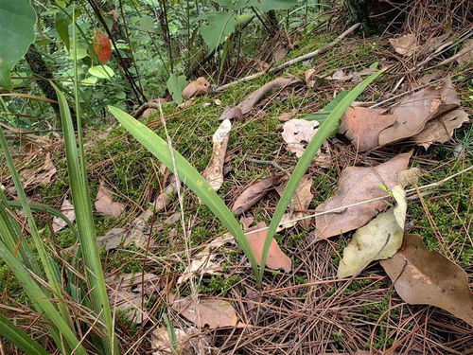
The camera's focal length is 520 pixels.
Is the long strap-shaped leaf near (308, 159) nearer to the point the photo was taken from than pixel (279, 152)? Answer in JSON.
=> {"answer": true}
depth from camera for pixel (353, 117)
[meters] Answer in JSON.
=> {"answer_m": 0.567}
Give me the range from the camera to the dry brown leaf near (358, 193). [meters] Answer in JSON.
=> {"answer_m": 0.508}
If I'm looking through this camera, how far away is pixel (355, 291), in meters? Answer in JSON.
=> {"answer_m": 0.457}
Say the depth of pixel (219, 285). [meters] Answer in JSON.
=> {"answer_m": 0.477}
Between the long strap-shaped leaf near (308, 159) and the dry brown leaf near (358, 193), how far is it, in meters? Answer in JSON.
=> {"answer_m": 0.088}
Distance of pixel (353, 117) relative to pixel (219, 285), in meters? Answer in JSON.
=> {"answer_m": 0.236}
